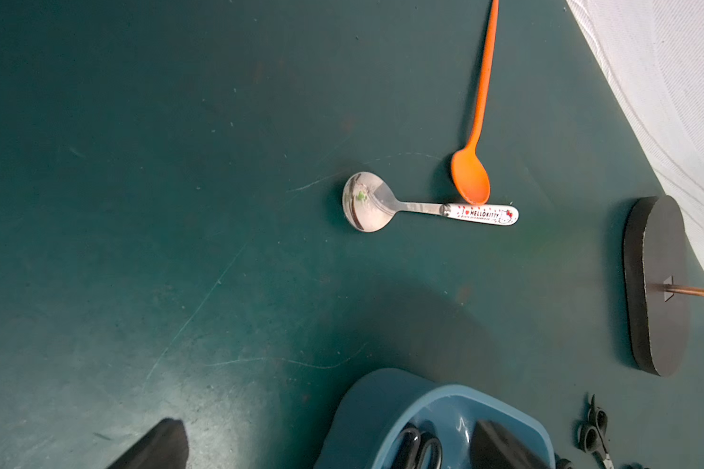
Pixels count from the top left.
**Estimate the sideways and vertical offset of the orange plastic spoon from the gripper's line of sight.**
Right 108 millimeters / up 35 millimeters

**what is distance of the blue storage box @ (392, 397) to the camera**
174 millimeters

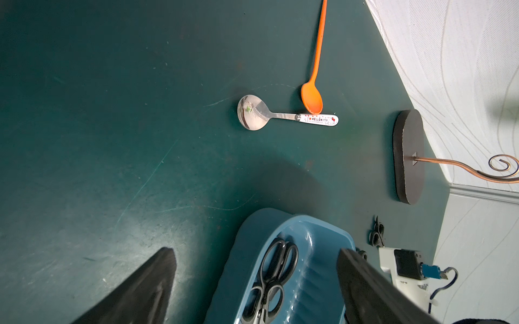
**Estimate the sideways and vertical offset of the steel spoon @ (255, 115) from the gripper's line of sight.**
Left 2 millimeters / up 37 millimeters

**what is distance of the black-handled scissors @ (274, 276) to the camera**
231 millimeters

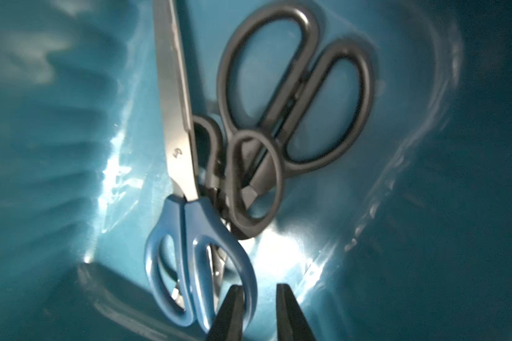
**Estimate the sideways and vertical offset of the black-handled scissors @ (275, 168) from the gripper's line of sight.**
Right 12 millimeters / up 52 millimeters

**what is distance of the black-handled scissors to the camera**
95 millimeters

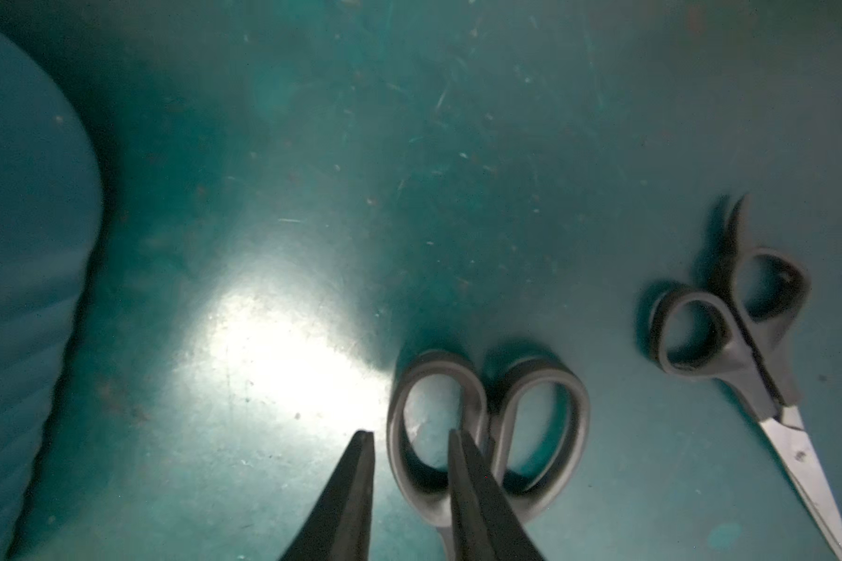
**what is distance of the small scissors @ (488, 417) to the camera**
116 millimeters

